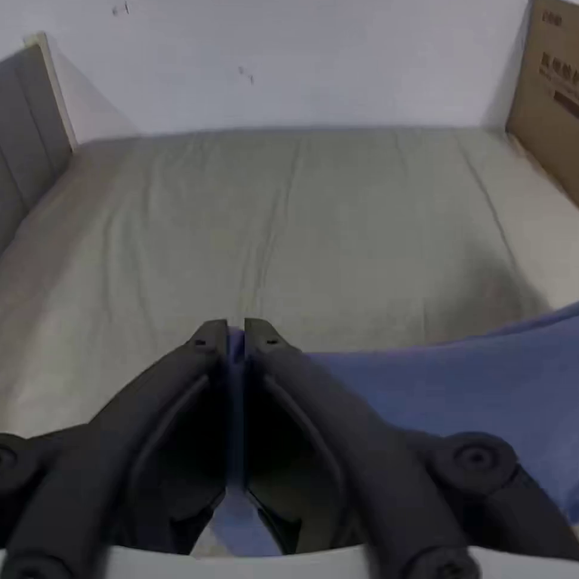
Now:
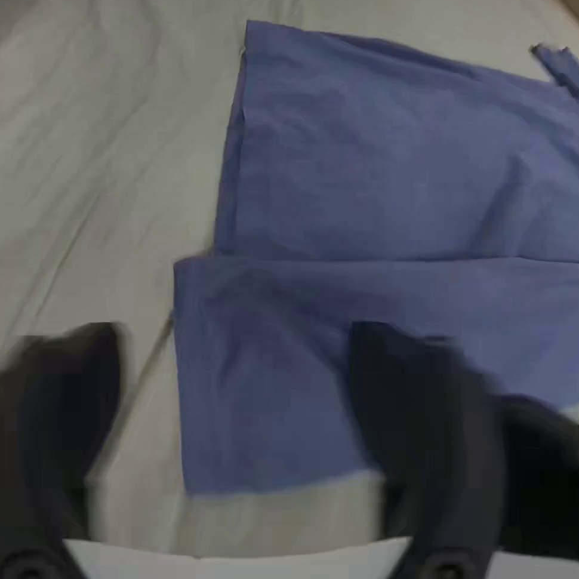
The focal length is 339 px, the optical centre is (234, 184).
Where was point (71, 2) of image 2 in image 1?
[87, 284]
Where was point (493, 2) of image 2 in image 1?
[457, 196]
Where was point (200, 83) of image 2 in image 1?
hidden
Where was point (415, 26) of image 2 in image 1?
[359, 290]
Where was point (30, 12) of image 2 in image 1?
[55, 287]
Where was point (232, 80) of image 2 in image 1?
hidden
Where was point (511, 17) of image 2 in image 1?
[473, 211]
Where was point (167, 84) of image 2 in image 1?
hidden
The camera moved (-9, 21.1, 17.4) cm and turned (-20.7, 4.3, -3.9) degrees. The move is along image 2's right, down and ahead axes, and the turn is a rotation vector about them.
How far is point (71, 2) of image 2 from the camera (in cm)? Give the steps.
Match in image 1: (87, 284)
Lens distortion: too large to triangulate
Estimated depth: about 39.9 cm
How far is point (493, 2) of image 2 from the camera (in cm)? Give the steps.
Match in image 1: (457, 196)
Lens distortion: too large to triangulate
Estimated depth: about 54.0 cm
